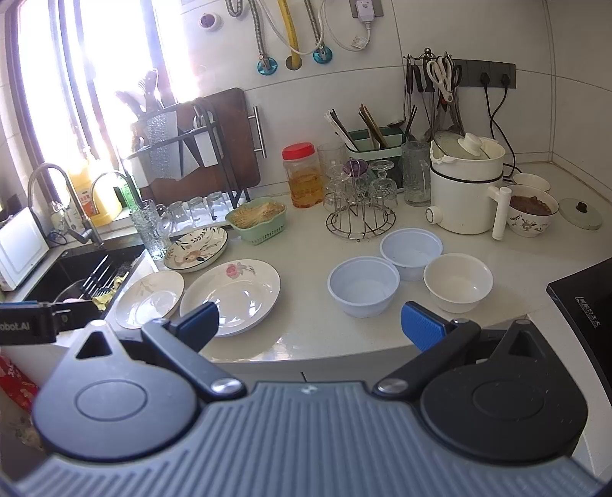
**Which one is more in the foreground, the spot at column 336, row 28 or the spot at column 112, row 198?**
spot at column 336, row 28

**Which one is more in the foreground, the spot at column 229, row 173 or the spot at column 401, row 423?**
spot at column 401, row 423

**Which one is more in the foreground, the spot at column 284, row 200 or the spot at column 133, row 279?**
spot at column 133, row 279

